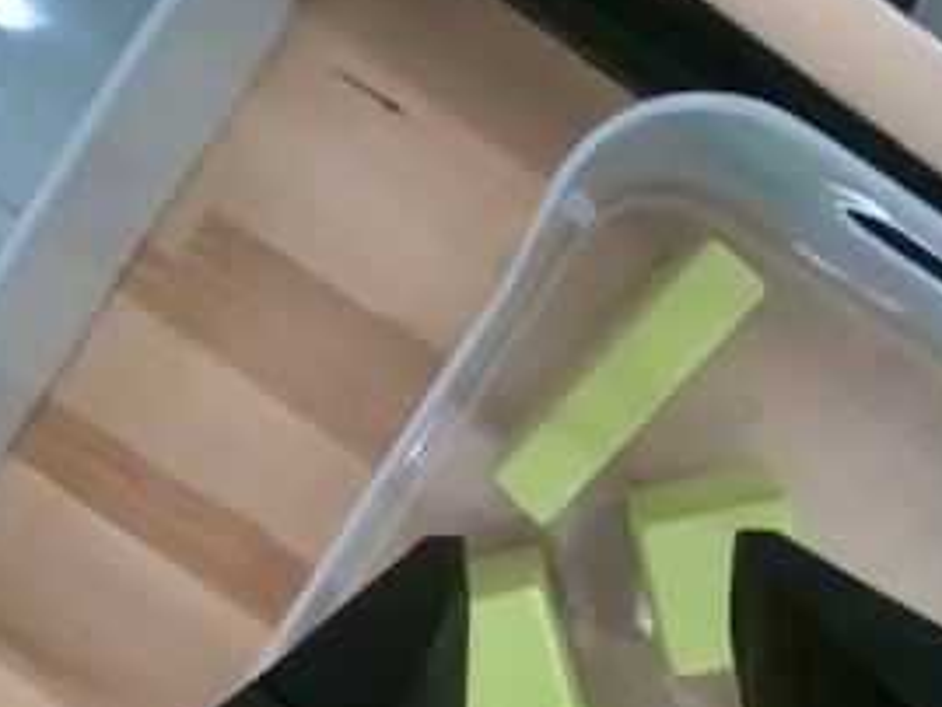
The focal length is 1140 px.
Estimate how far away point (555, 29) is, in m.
0.235
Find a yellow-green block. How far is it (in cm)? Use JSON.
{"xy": [705, 292], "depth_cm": 20.9}
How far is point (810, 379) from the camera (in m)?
0.245
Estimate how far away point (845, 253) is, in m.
0.225
